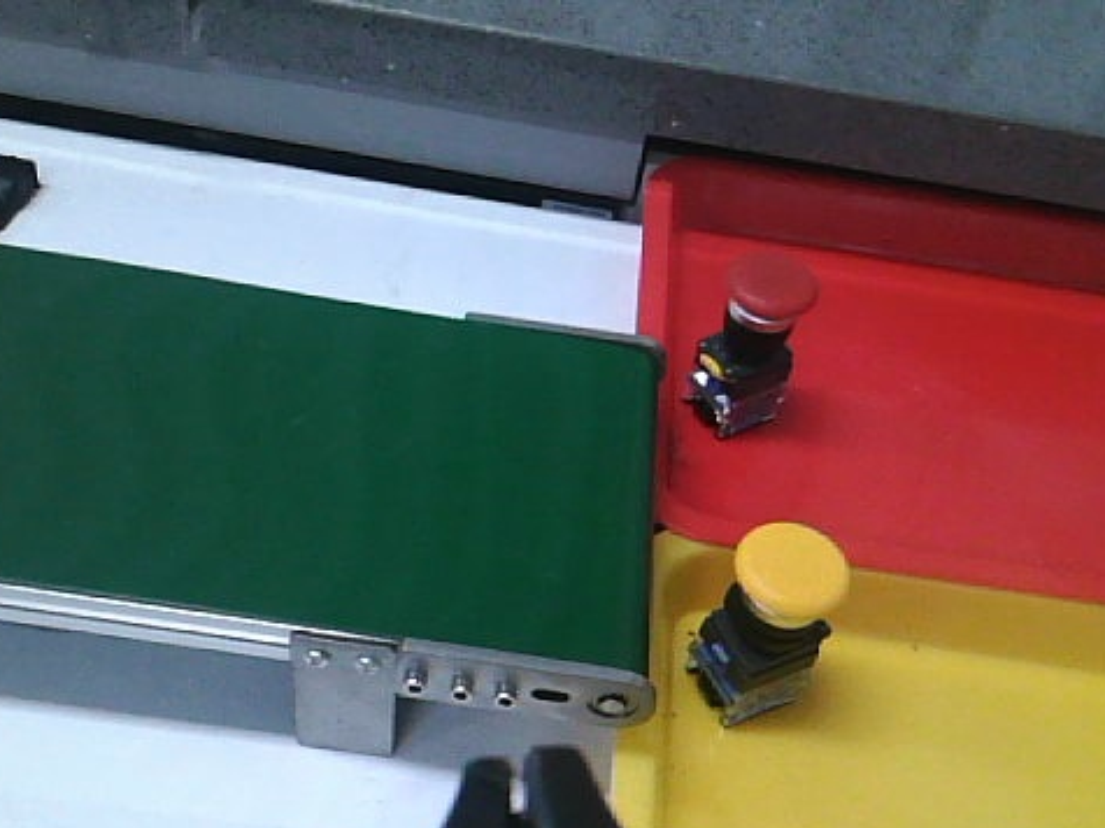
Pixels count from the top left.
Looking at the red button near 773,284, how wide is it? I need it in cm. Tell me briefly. For the red button near 773,284, the width is 3.6 centimeters.
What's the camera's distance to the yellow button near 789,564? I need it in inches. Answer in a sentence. In this image, the depth of the yellow button near 789,564 is roughly 14.7 inches.
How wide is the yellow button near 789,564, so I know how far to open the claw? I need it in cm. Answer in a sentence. Side to side, the width of the yellow button near 789,564 is about 3.6 centimeters.
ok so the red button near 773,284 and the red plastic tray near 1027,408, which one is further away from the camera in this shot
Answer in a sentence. Between the red button near 773,284 and the red plastic tray near 1027,408, the object deeper in the scene is the red plastic tray.
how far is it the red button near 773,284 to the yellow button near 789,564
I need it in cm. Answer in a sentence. In the real scene, the red button near 773,284 and the yellow button near 789,564 are separated by 14.2 centimeters, point to point.
